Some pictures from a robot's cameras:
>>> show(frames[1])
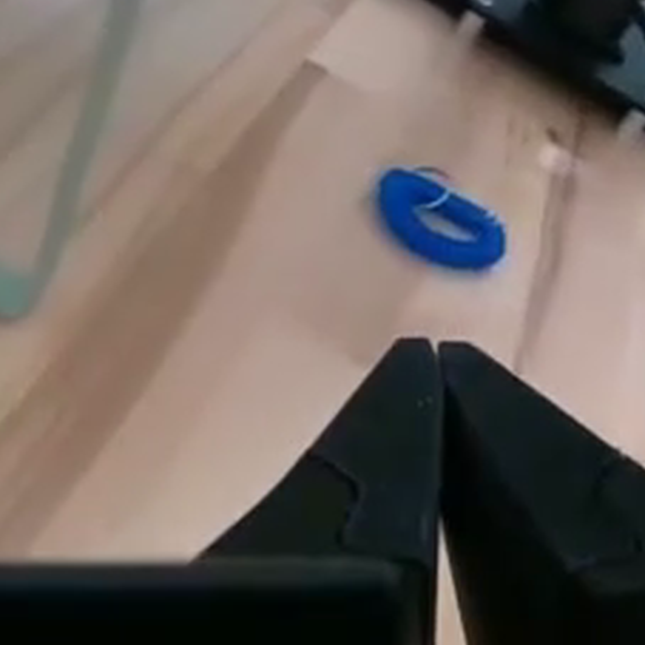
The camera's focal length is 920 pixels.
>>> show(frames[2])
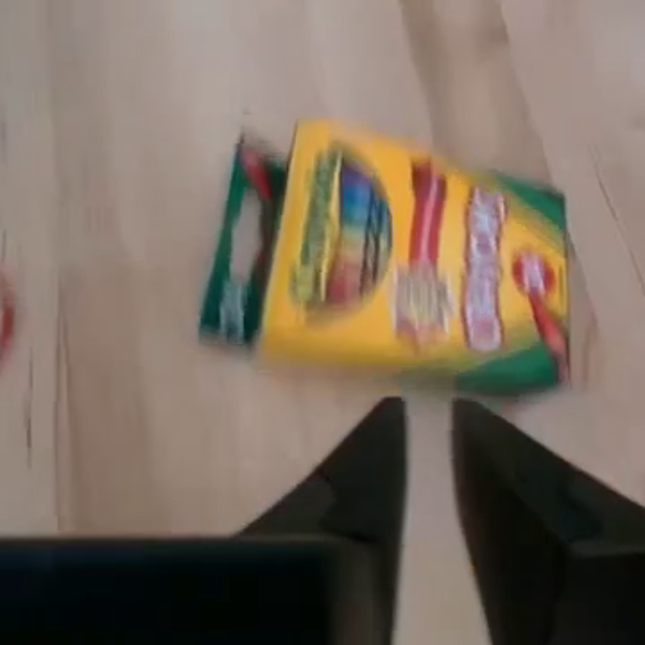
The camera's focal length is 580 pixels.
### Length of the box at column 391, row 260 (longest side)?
11.4 centimetres

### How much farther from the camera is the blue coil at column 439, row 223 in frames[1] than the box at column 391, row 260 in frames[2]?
21.7 centimetres

